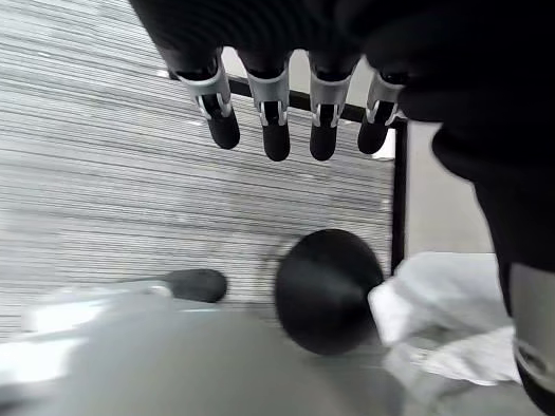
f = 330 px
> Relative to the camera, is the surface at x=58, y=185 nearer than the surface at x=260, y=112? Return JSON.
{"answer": false}
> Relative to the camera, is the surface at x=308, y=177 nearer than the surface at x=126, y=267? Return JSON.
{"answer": false}
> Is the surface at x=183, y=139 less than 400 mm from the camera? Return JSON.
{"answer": false}
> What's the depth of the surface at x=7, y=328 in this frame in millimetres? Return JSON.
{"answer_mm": 525}
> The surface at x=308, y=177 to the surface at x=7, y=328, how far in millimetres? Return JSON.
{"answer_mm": 553}
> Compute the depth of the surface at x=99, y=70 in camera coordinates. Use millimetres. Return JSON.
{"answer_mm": 601}
